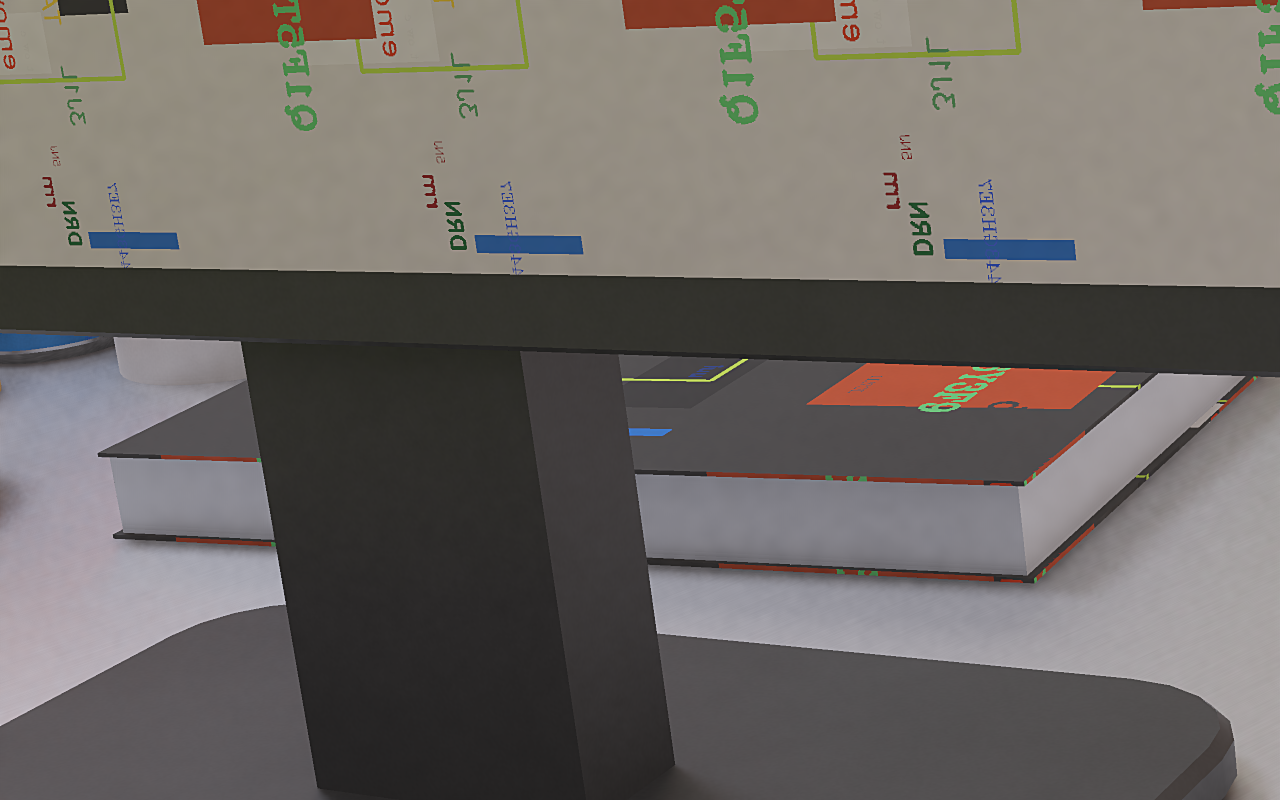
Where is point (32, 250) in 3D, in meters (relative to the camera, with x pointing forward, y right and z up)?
(0.489, -0.098, 0.024)

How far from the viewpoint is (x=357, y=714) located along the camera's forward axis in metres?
0.494

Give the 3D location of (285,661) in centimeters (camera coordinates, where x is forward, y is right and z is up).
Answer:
(56.7, -6.6, -4.9)

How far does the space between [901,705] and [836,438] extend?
0.126 meters

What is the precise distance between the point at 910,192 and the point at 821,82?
1.9cm

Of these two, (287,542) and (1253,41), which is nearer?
(1253,41)

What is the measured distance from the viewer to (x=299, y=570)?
491 mm

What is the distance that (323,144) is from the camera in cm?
44.9

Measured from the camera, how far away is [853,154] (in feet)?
1.312

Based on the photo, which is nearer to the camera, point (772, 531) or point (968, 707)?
point (968, 707)

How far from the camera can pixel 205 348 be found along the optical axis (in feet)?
2.707

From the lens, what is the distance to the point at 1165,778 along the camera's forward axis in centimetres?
46.2

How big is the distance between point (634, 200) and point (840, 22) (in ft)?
0.142

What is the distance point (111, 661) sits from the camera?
2.008 ft

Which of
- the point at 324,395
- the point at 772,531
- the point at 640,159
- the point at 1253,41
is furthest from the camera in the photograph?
the point at 772,531

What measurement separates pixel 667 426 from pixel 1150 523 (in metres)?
0.106

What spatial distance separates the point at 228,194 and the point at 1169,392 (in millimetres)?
262

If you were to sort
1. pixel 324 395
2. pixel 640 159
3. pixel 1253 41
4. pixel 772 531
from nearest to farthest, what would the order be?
pixel 1253 41 < pixel 640 159 < pixel 324 395 < pixel 772 531

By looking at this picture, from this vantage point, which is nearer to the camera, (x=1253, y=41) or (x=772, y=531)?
(x=1253, y=41)

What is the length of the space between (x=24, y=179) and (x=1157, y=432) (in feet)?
0.879

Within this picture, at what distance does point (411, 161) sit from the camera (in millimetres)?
441

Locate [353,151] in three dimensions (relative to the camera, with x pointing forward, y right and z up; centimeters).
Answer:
(44.6, -4.2, 3.7)

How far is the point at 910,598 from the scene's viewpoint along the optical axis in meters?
0.585
